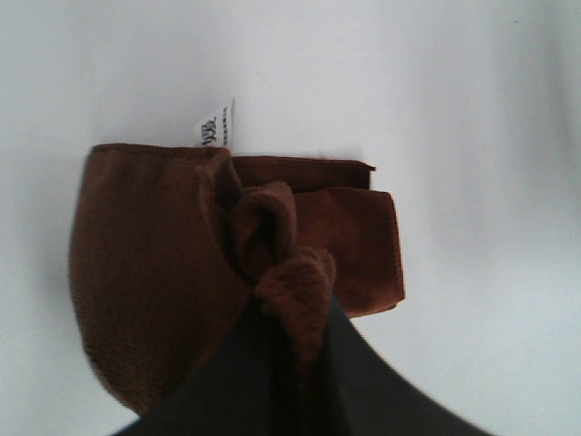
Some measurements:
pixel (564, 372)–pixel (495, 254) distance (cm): 12.4
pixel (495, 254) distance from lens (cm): 35.3
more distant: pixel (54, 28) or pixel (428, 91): pixel (428, 91)
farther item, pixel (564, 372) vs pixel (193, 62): pixel (564, 372)
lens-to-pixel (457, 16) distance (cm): 35.2
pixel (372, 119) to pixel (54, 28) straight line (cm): 20.3
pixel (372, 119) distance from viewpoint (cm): 31.7
